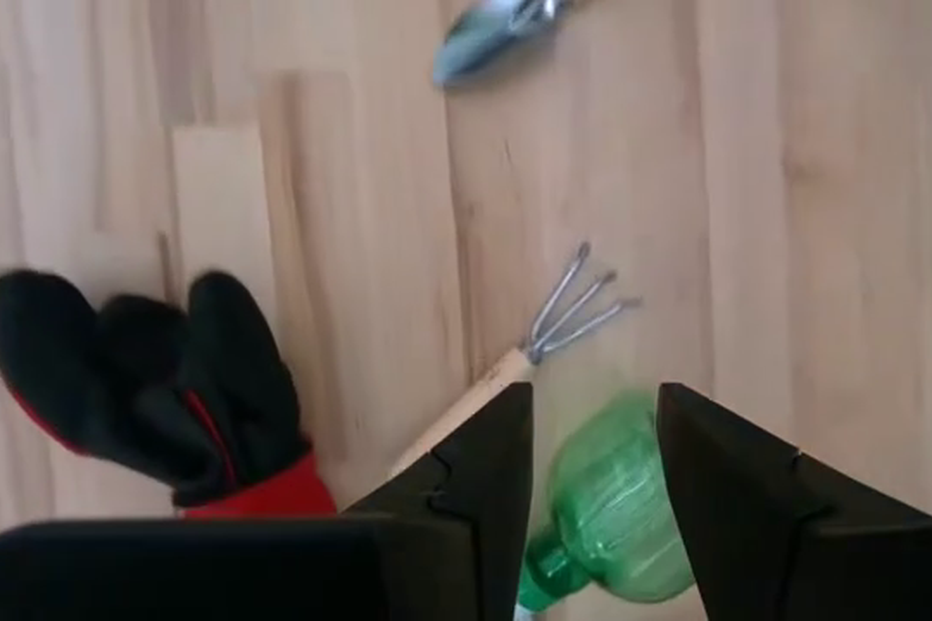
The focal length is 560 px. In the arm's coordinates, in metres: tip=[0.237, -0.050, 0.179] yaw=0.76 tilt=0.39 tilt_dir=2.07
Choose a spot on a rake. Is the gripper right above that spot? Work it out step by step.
Rake: pixel (561, 319)
Where the gripper would land: (532, 361)
Error right in the picture ≈ 0.016 m
Error up in the picture ≈ 0.022 m
Picture right, in the arm's axes = (cos(yaw), sin(yaw)) = (cos(0.76), sin(0.76)) = (0.725, 0.689)
Picture up, in the arm's axes = (-sin(yaw), cos(yaw)) = (-0.689, 0.725)
Move = error right · picture right + error up · picture up = 0.016 · (0.725, 0.689) + 0.022 · (-0.689, 0.725) = (-0.004, 0.027) m
Goal = tip + move = (0.237, -0.050) + (-0.004, 0.027) = (0.233, -0.023) m
Length of the move = √((-0.004)² + 0.027²) = 0.027 m
Lined up (within 0.02 m)? 0.027 ≥ 0.02, so no
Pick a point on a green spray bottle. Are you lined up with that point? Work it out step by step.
Green spray bottle: pixel (611, 508)
Where the gripper would land: (532, 361)
Error right in the picture ≈ 0.030 m
Error up in the picture ≈ -0.059 m
Picture right, in the arm's axes = (cos(yaw), sin(yaw)) = (cos(0.76), sin(0.76)) = (0.725, 0.689)
Picture up, in the arm's axes = (-sin(yaw), cos(yaw)) = (-0.689, 0.725)
Move = error right · picture right + error up · picture up = 0.030 · (0.725, 0.689) + (-0.059) · (-0.689, 0.725) = (0.062, -0.022) m
Goal = tip + move = (0.237, -0.050) + (0.062, -0.022) = (0.299, -0.072) m
Length of the move = √(0.062² + (-0.022)²) = 0.066 m
Lined up (within 0.02 m)? 0.066 ≥ 0.02, so no
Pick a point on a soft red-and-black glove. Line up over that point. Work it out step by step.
Soft red-and-black glove: pixel (149, 388)
Where the gripper would land: (532, 361)
Error right in the picture ≈ -0.165 m
Error up in the picture ≈ -0.008 m
Picture right, in the arm's axes = (cos(yaw), sin(yaw)) = (cos(0.76), sin(0.76)) = (0.725, 0.689)
Picture up, in the arm's axes = (-sin(yaw), cos(yaw)) = (-0.689, 0.725)
Move = error right · picture right + error up · picture up = -0.165 · (0.725, 0.689) + (-0.008) · (-0.689, 0.725) = (-0.114, -0.119) m
Goal = tip + move = (0.237, -0.050) + (-0.114, -0.119) = (0.123, -0.169) m
Length of the move = √((-0.114)² + (-0.119)²) = 0.165 m
Lined up to begin with (within 0.02 m)? 0.165 ≥ 0.02, so no
